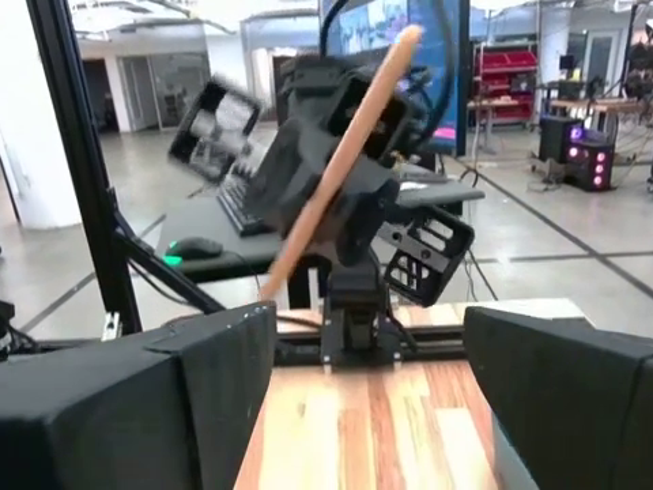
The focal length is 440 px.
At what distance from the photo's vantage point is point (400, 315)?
80.3 centimetres

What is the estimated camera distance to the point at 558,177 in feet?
15.38

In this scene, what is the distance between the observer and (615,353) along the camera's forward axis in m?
0.06

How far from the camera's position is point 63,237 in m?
4.06

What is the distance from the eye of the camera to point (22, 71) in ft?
11.97

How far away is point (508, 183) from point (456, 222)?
5074mm

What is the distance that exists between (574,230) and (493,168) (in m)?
2.12

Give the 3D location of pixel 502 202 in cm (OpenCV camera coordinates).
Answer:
(172.8, -42.0, 428.8)

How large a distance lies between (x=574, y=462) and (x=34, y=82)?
4.58 metres

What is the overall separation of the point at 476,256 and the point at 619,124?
283.0 centimetres

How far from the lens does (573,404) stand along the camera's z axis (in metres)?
0.07

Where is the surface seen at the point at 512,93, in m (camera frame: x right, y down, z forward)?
(2.208, -1.801, 5.187)

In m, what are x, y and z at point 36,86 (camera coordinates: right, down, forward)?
(-2.413, -1.318, 3.694)

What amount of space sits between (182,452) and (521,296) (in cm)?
279.7

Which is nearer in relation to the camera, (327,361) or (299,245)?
(299,245)

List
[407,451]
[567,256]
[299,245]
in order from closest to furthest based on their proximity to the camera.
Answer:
[299,245], [407,451], [567,256]

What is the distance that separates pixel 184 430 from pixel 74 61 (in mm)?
625

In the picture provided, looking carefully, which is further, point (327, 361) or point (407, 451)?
point (327, 361)

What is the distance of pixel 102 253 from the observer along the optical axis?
63.8 centimetres

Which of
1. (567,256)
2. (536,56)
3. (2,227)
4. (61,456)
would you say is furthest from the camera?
(536,56)

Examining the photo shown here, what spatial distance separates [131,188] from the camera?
4.33 metres

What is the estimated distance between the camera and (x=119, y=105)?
15.910ft

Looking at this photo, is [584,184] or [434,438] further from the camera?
[584,184]
